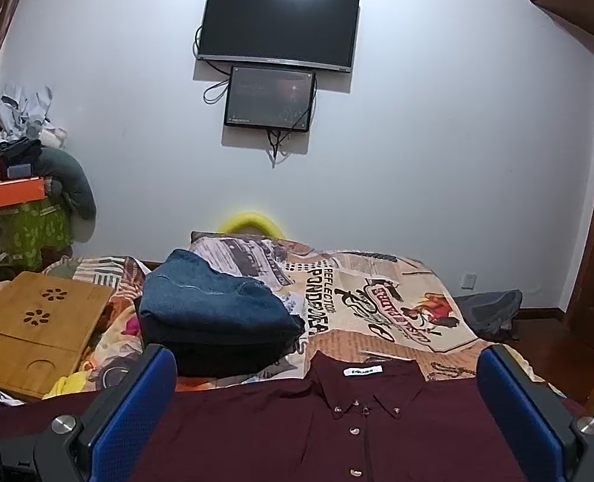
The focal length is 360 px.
Distance from camera: which is greater, the spot at <353, 299> or the spot at <99, 235>? That would be the spot at <99, 235>.
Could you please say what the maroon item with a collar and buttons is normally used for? Wearing on the upper body
Need depth of the bed near <385, 302> from the camera. About 0.91 m.
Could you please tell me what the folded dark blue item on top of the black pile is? A pair of denim jeans
how far away is the spot at <549, 336> from the camera in this shot Estimated at 1.78 m.
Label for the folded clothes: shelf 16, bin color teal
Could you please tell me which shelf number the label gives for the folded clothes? The label gives shelf 16 for the folded clothes.
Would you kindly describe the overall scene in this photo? This is a bedroom with a bed covered in a patterned, printed spread, with clothes laid out and stacked on it. Dark screens hang on the pale wall behind, and more belongings are piled up on the left. Two blue-padded gripper fingers reach in from the bottom corners.
